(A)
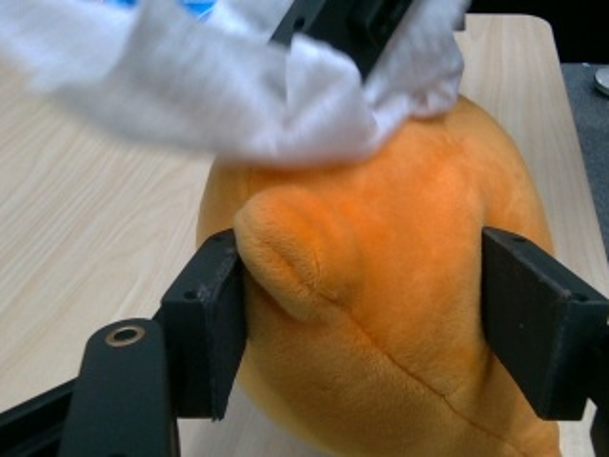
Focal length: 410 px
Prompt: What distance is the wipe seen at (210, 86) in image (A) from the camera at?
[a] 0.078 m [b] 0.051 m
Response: [a] 0.078 m

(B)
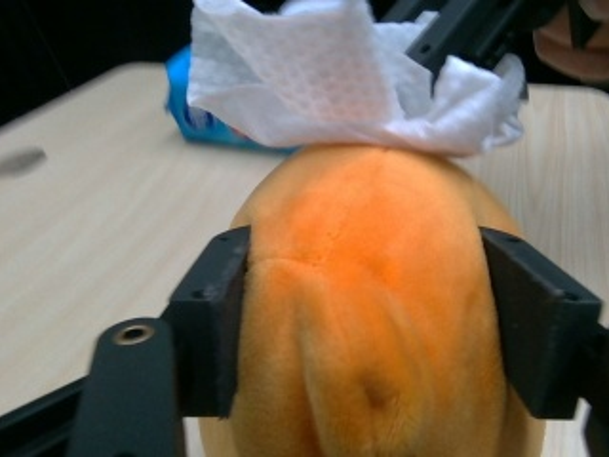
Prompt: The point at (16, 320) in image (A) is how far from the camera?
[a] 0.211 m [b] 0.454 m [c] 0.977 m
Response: [a] 0.211 m

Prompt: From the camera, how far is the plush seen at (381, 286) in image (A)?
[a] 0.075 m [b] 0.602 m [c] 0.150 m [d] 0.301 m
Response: [a] 0.075 m

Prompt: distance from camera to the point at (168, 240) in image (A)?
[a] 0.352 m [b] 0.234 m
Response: [b] 0.234 m

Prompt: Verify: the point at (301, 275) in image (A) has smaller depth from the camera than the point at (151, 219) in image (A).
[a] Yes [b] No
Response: [a] Yes

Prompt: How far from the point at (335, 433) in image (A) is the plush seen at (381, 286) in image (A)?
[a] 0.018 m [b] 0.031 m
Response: [b] 0.031 m

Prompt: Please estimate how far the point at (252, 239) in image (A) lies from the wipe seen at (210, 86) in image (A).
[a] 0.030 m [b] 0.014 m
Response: [a] 0.030 m

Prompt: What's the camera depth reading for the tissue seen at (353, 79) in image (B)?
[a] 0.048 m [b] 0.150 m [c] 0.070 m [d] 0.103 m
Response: [d] 0.103 m

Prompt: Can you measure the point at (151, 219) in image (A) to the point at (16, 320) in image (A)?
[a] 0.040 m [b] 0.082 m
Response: [b] 0.082 m

